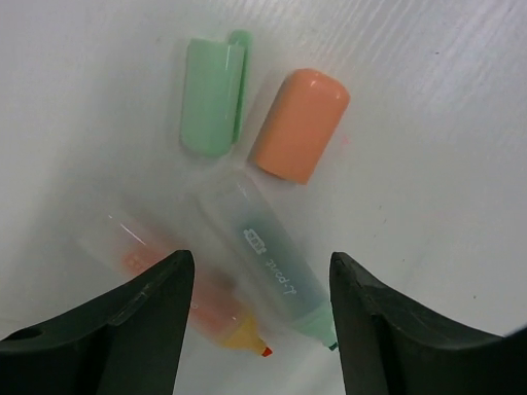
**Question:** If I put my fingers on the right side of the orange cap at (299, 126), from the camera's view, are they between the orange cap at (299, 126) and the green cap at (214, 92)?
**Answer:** no

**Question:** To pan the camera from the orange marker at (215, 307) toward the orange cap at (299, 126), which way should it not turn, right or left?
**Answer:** left

